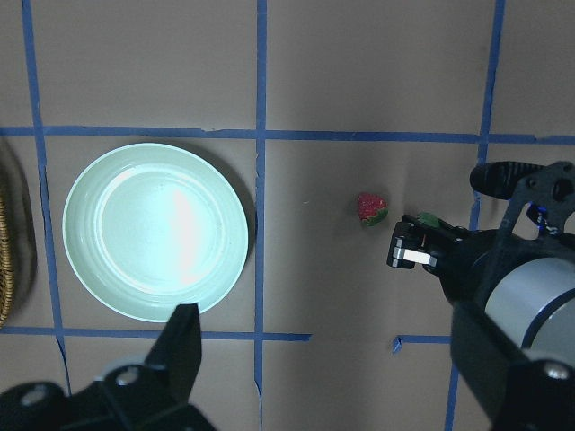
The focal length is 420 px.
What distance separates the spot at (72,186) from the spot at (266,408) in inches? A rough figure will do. approx. 14 in
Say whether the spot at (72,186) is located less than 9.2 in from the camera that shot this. no
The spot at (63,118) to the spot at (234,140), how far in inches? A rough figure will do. approx. 7 in
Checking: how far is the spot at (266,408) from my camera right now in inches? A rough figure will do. approx. 20 in
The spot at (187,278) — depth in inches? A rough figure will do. approx. 19 in
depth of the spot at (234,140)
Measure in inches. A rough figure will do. approx. 18 in
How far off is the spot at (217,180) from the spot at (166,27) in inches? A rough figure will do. approx. 6 in
